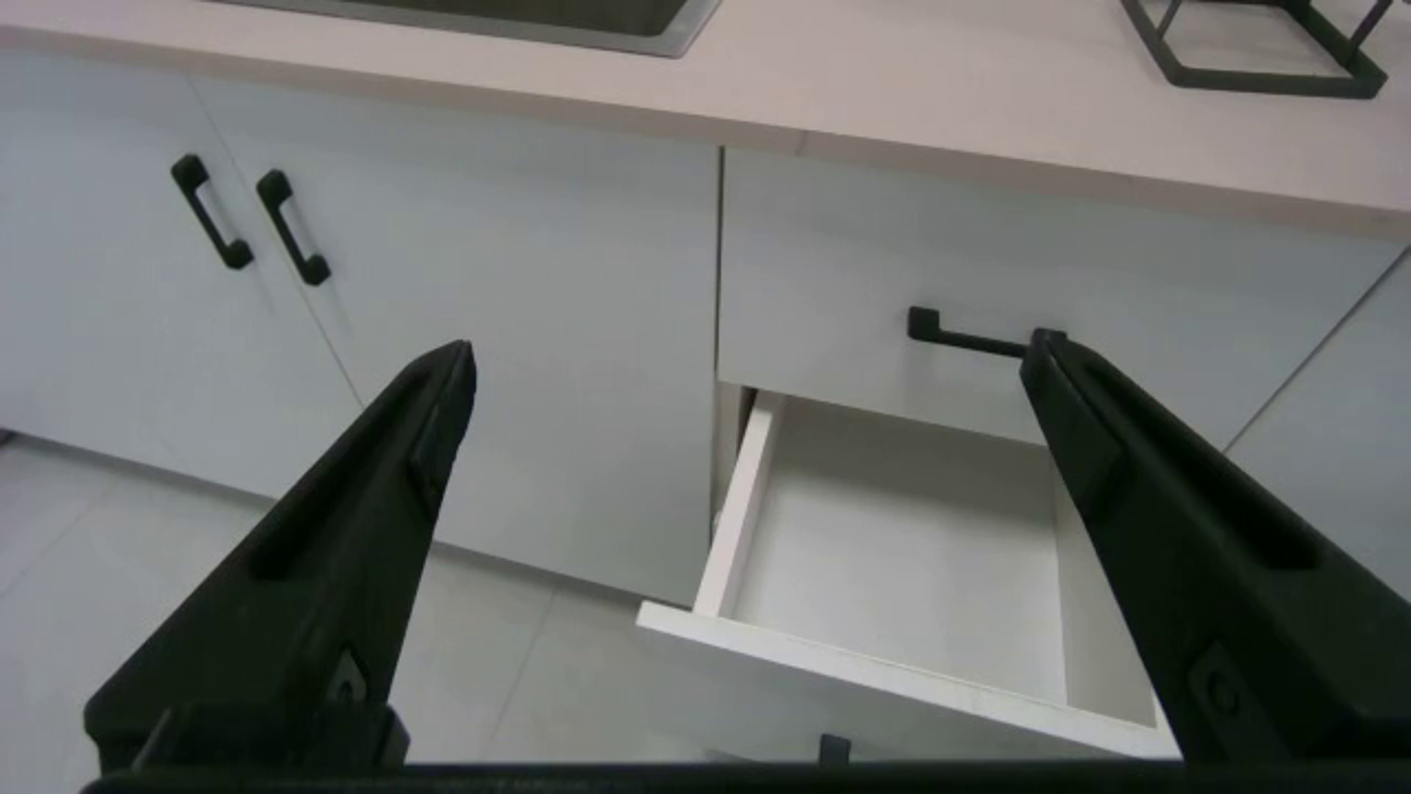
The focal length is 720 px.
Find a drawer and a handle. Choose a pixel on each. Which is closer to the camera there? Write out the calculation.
Drawer: pixel (1207, 301), depth ~ 43.9 cm
Handle: pixel (272, 188), depth ~ 55.5 cm
Comparison: 43.9 < 55.5
Answer: drawer
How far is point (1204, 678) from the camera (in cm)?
8.6
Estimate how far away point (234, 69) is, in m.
0.480
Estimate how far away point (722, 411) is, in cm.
63.1
